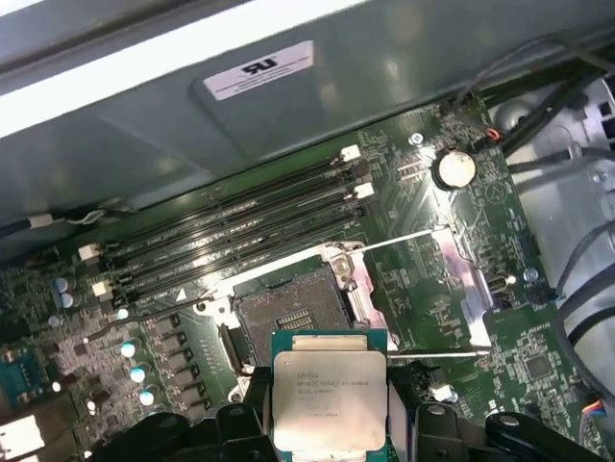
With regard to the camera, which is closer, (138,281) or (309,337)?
(309,337)

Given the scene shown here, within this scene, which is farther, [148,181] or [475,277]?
[475,277]

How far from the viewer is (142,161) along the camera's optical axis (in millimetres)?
142

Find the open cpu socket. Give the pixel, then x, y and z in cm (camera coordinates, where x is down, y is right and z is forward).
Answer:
(288, 313), at (4.3, -1.0, 21.4)

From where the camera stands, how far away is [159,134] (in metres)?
0.120

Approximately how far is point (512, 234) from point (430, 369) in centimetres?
9.0

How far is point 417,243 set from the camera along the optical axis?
21.6 centimetres

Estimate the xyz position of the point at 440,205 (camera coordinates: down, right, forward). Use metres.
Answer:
(-0.018, 0.076, 0.216)

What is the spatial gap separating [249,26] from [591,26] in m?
0.204

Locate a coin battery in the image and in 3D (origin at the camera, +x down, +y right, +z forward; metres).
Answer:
[454, 168], at (-0.037, 0.082, 0.209)

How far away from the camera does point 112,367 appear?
0.717 feet

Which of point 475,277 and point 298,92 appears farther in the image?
point 475,277

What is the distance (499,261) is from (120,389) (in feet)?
0.756

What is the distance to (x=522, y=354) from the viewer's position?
0.218 m

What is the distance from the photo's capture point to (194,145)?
0.145 m

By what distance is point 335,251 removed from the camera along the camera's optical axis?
21.4 cm

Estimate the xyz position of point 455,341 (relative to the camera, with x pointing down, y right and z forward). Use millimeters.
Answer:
(60, 86, 218)

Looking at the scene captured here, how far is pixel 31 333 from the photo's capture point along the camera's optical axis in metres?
0.219

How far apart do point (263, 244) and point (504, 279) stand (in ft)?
0.434
